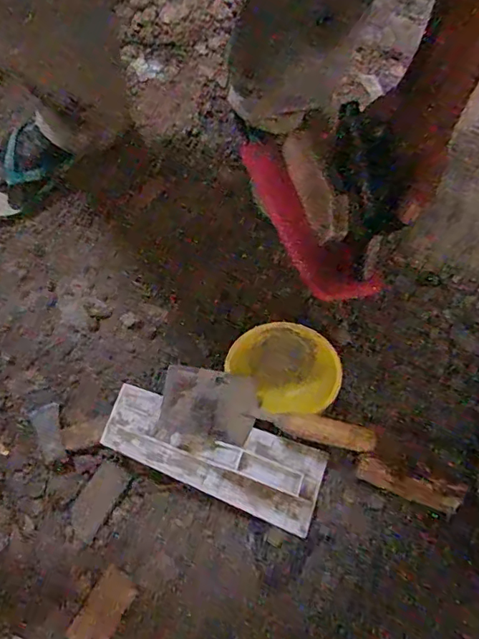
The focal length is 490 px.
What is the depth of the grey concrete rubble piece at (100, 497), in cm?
67.3
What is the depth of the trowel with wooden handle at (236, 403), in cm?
64.7
